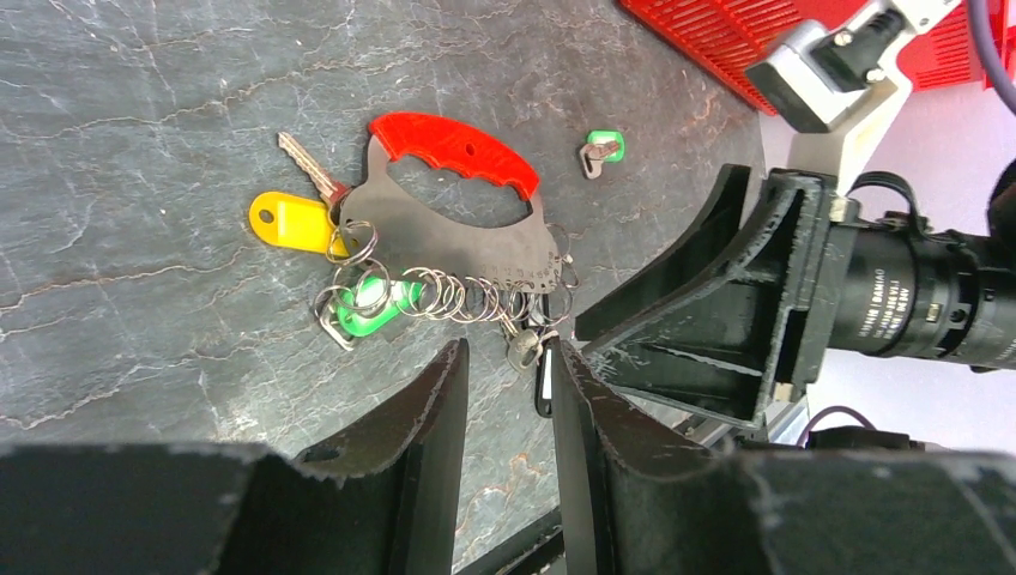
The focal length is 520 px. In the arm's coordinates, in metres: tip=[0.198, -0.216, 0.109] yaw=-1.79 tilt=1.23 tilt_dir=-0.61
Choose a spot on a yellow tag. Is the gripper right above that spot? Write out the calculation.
Yellow tag: pixel (290, 224)
Going straight down, the gripper lands at: (333, 361)
Gap right in the picture ≈ -0.026 m
Gap up in the picture ≈ 0.053 m
Picture right, in the arm's axes = (cos(yaw), sin(yaw)) = (cos(-1.79), sin(-1.79)) = (-0.217, -0.976)
Picture up, in the arm's axes = (-sin(yaw), cos(yaw)) = (0.976, -0.217)
Move = gap right * picture right + gap up * picture up = -0.026 * (-0.217, -0.976) + 0.053 * (0.976, -0.217) = (0.057, 0.014) m
Target = tip + move = (0.198, -0.216) + (0.057, 0.014) = (0.255, -0.202) m
Distance to move = sqrt(0.057^2 + 0.014^2) = 0.059 m
Lined up (within 0.02 m)? 0.059 >= 0.02, so no
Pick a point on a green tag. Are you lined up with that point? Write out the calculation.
Green tag: pixel (361, 326)
Going straight down, the gripper lands at: (333, 361)
Gap right in the picture ≈ 0.009 m
Gap up in the picture ≈ 0.015 m
Picture right, in the arm's axes = (cos(yaw), sin(yaw)) = (cos(-1.79), sin(-1.79)) = (-0.217, -0.976)
Picture up, in the arm's axes = (-sin(yaw), cos(yaw)) = (0.976, -0.217)
Move = gap right * picture right + gap up * picture up = 0.009 * (-0.217, -0.976) + 0.015 * (0.976, -0.217) = (0.013, -0.012) m
Target = tip + move = (0.198, -0.216) + (0.013, -0.012) = (0.211, -0.228) m
Distance to move = sqrt(0.013^2 + (-0.012)^2) = 0.018 m
Lined up (within 0.02 m)? 0.018 < 0.02, so yes
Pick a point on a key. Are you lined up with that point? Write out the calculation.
Key: pixel (333, 191)
Going straight down, the gripper lands at: (333, 361)
Gap right in the picture ≈ -0.009 m
Gap up in the picture ≈ 0.072 m
Picture right, in the arm's axes = (cos(yaw), sin(yaw)) = (cos(-1.79), sin(-1.79)) = (-0.217, -0.976)
Picture up, in the arm's axes = (-sin(yaw), cos(yaw)) = (0.976, -0.217)
Move = gap right * picture right + gap up * picture up = -0.009 * (-0.217, -0.976) + 0.072 * (0.976, -0.217) = (0.072, -0.007) m
Target = tip + move = (0.198, -0.216) + (0.072, -0.007) = (0.270, -0.223) m
Distance to move = sqrt(0.072^2 + (-0.007)^2) = 0.072 m
Lined up (within 0.02 m)? 0.072 >= 0.02, so no
